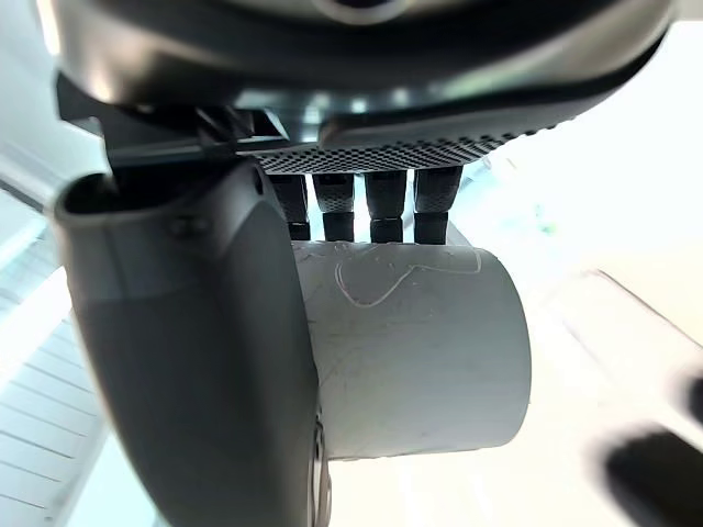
viewer distance to the spot at (386,333) ... 3.3 in
the cup at (423,346) distance from viewpoint ... 3.3 in
depth reading for the spot at (385,150) ... 3.1 in
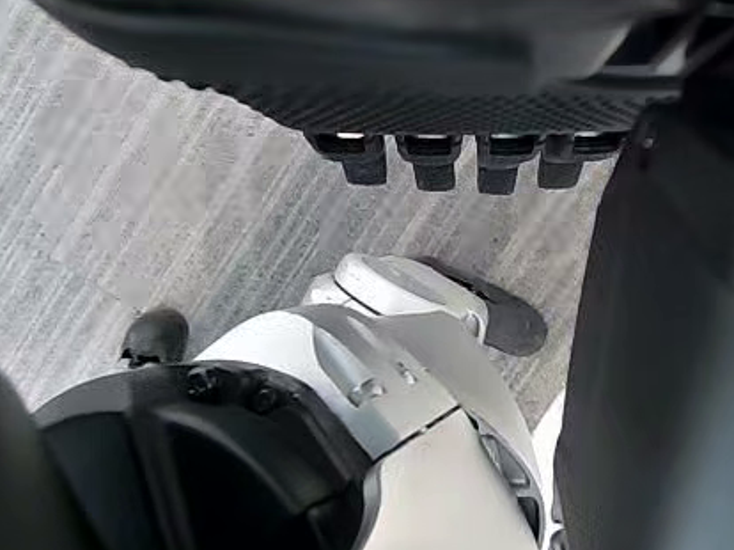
viewer distance to the floor at (27,180) ... 25.9 in
the spot at (617,39) distance from viewpoint ... 2.0 in
depth reading for the spot at (334,188) ... 24.5 in
